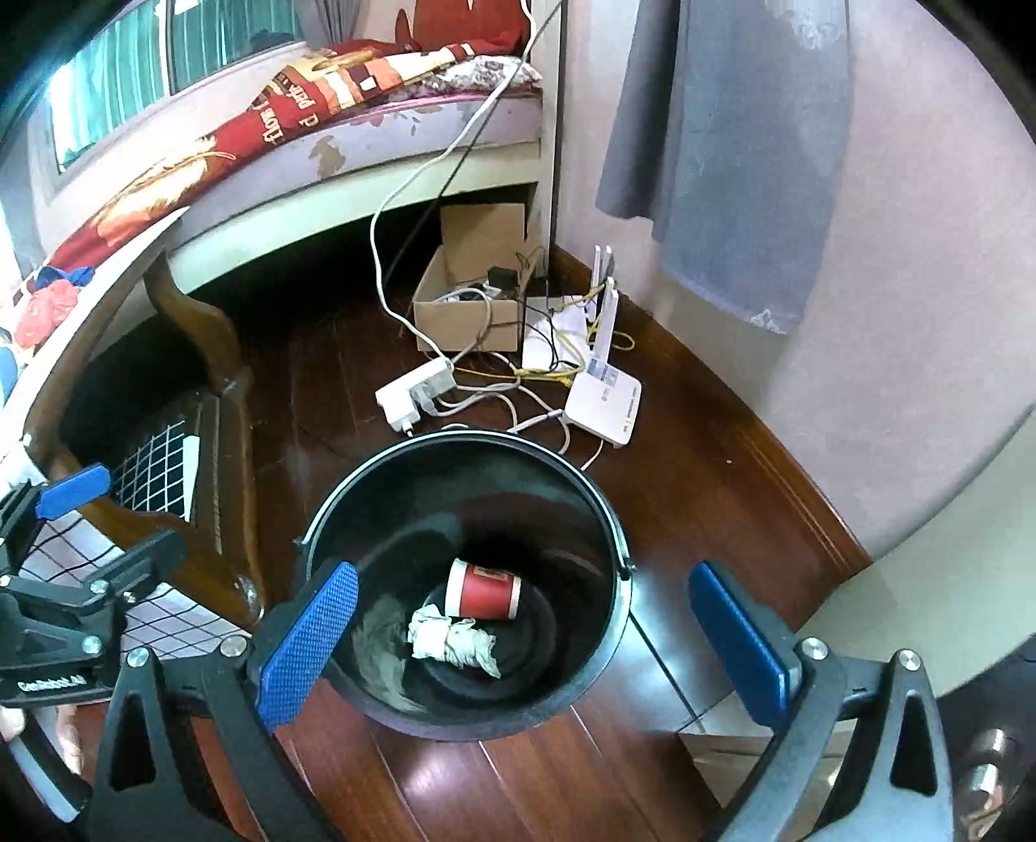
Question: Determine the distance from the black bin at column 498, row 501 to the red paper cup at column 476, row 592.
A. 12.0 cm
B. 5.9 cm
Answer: A

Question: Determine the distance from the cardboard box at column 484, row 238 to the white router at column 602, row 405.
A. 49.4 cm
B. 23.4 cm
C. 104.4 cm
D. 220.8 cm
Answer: A

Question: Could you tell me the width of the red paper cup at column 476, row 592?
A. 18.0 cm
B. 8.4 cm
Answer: B

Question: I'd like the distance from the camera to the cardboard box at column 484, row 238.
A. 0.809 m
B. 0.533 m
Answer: A

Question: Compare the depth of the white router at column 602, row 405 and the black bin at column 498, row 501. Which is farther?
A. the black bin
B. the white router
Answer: B

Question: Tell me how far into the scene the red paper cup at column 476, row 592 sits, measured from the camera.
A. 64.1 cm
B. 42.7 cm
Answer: B

